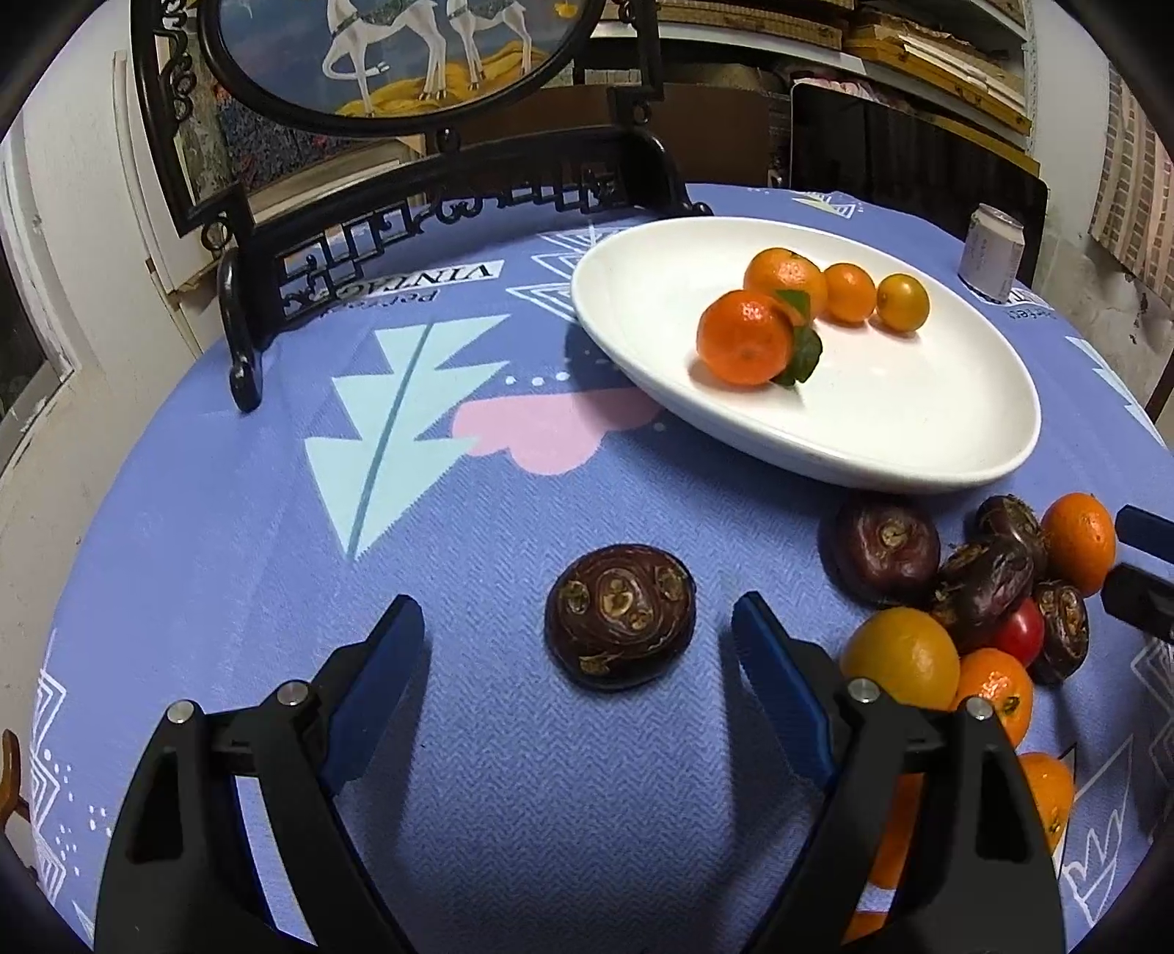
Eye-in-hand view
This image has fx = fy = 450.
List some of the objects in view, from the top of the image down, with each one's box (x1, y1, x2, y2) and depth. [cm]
- black metal decorative stand: [131, 0, 710, 412]; 24.5 cm
- white oval plate: [571, 216, 1040, 492]; 17.3 cm

